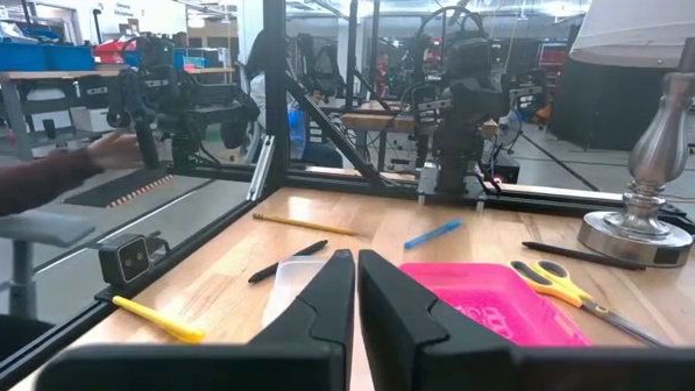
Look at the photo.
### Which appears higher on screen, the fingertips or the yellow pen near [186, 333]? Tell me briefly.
In the shot, the fingertips appear higher than the yellow pen near [186, 333].

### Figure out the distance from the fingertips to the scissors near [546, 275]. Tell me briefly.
Approximately 17.5 inches.

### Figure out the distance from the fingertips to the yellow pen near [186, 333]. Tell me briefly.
Approximately 11.3 inches.

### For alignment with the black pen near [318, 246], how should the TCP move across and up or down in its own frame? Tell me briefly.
Go 0.6 inches left and 7.2 inches down.

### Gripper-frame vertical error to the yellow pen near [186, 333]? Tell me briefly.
Move 6.8 inches down.

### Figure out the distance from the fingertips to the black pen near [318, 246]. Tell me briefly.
Approximately 16.9 inches.

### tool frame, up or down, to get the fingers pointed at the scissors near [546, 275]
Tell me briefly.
It's down in the gripper's frame.

